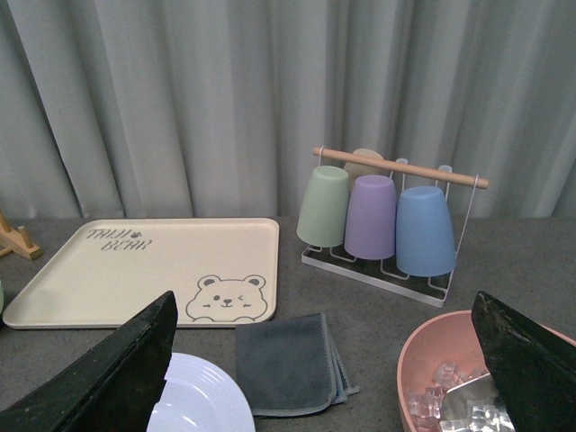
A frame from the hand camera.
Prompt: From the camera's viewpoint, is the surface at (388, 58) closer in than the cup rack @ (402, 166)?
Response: No.

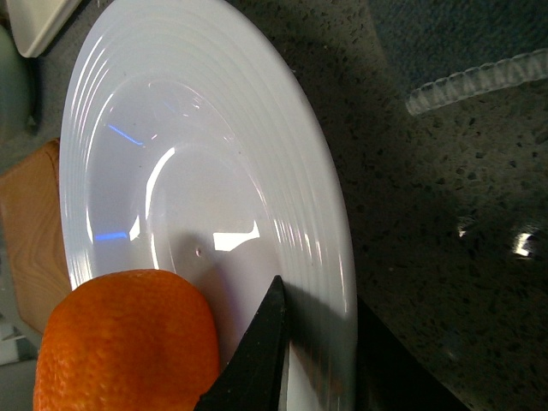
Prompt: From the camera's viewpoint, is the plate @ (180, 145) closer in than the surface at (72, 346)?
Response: No.

